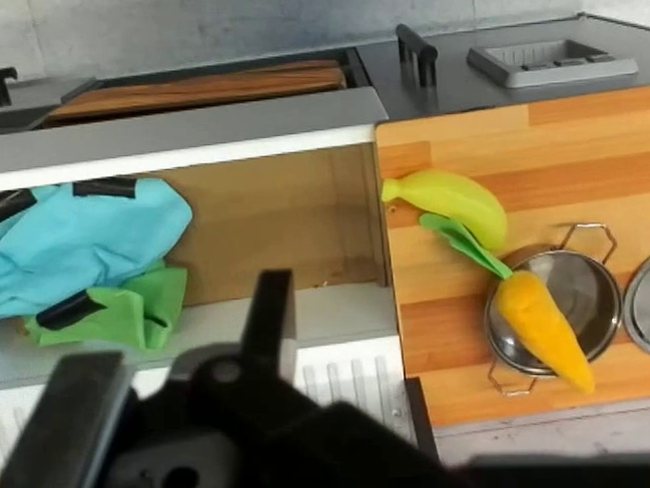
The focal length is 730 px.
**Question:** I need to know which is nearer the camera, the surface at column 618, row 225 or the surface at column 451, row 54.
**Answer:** The surface at column 618, row 225

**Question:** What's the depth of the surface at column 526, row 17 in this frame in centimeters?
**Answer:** 105.0 cm

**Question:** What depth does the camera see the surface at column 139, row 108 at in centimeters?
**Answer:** 76.3 cm

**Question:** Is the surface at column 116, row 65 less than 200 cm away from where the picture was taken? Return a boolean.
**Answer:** True

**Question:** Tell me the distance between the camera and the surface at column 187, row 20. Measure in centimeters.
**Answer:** 105.3 cm

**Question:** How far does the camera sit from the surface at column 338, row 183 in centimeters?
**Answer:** 61.4 cm

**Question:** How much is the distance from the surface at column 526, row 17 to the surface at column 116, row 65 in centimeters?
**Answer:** 60.2 cm

